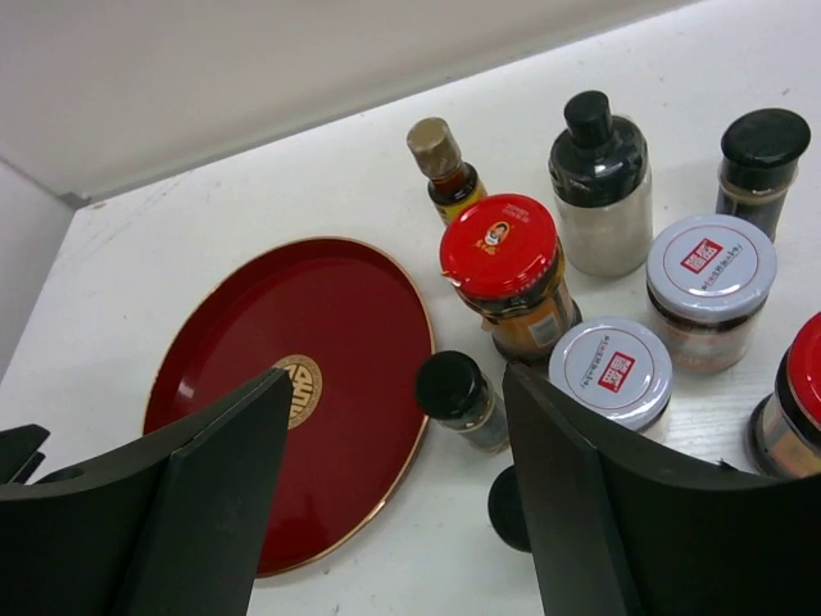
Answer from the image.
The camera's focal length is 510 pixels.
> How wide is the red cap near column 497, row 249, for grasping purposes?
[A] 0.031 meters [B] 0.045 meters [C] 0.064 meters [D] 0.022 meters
C
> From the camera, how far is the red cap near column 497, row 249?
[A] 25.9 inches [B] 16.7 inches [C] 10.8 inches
C
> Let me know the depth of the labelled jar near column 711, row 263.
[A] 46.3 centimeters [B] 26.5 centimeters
B
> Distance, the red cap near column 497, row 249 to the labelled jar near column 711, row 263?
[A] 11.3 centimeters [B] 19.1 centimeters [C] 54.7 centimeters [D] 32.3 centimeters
A
